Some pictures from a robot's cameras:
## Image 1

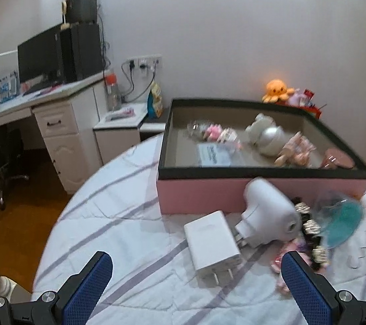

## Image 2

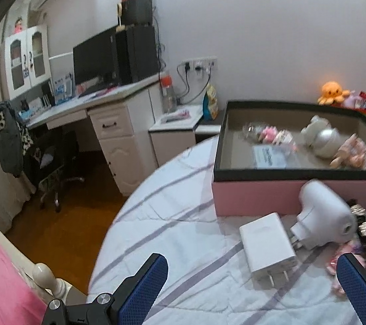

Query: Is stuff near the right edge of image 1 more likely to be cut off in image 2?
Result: Yes.
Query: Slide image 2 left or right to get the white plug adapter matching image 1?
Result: Left.
